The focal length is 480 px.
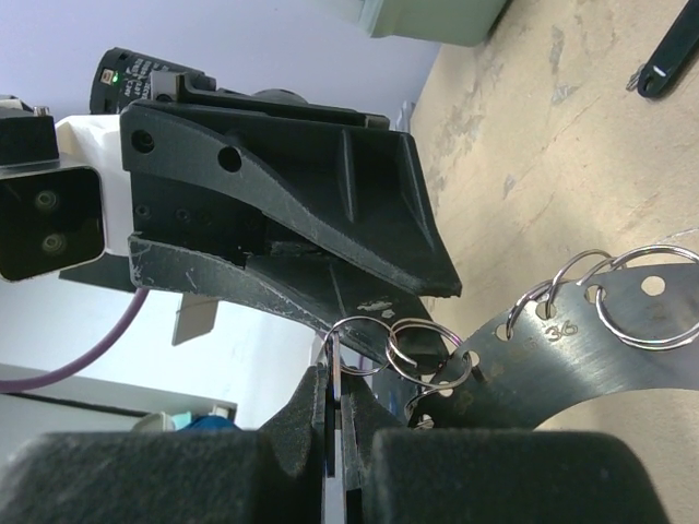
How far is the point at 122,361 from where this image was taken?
2.818 m

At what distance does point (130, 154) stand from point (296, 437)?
12.1 centimetres

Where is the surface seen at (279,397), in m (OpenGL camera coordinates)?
(-0.436, -0.840, -2.911)

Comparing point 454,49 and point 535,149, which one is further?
point 454,49

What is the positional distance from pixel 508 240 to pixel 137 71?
0.250m

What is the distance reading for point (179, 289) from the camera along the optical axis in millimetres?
181

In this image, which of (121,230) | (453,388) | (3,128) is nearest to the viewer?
(453,388)

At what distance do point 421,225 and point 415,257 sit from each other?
0.77 inches

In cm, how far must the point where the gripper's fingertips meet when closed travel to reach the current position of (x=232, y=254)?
5.8

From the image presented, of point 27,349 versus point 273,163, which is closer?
point 273,163

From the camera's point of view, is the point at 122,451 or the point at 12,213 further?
the point at 12,213

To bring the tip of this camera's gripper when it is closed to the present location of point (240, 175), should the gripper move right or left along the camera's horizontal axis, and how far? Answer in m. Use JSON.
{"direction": "left", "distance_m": 0.029}

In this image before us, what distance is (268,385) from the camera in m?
2.945

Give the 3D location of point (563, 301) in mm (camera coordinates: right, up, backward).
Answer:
(58, -11, -130)

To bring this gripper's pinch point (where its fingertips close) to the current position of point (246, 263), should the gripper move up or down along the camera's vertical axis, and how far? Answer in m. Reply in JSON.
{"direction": "up", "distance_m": 0.028}

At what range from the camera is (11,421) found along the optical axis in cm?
247.6

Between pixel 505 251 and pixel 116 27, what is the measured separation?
0.611 meters

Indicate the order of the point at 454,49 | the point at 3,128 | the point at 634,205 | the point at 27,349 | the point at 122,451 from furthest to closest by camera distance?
the point at 27,349 > the point at 454,49 > the point at 634,205 > the point at 3,128 > the point at 122,451

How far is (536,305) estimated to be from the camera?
5.22 inches

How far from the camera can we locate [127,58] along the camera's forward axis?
23.9 centimetres

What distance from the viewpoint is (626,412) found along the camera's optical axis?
199mm

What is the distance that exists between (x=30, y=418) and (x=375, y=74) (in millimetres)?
2785

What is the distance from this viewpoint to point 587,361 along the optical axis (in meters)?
0.127

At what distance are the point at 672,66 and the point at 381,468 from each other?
0.810 feet

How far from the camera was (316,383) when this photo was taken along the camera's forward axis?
11.1cm

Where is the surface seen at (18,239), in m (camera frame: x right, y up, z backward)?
(-0.121, 0.008, -0.170)

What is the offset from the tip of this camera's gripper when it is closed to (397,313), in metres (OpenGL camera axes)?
(0.020, 0.012, -0.003)
